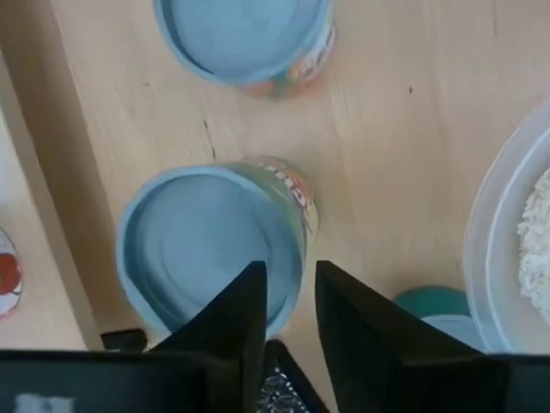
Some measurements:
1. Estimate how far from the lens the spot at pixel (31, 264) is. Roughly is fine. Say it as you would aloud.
One hundred eighty-three millimetres
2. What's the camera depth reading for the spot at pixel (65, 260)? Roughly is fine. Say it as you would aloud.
One hundred eighty-six millimetres
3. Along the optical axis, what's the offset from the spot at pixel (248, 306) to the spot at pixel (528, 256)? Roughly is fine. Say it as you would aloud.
Ninety-six millimetres
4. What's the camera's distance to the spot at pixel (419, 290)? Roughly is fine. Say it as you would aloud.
One hundred eighty-seven millimetres
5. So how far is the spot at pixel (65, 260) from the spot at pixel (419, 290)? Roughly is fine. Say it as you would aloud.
One hundred eighty-one millimetres
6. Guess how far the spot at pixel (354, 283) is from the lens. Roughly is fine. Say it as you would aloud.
Ninety millimetres
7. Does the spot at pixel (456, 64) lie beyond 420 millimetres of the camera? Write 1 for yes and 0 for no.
0
